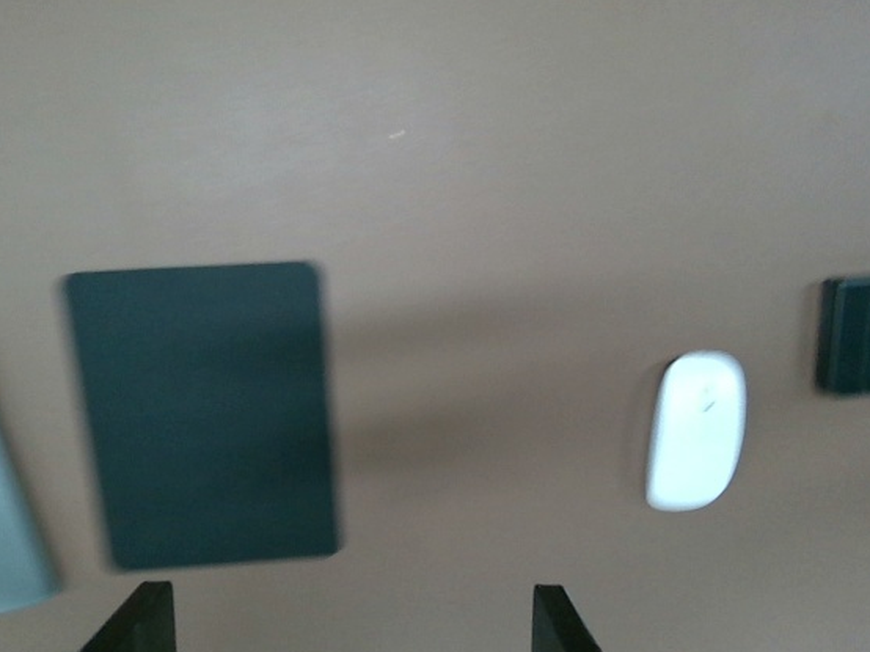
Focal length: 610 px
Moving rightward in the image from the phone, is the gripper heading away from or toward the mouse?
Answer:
away from
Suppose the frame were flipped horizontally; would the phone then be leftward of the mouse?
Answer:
yes
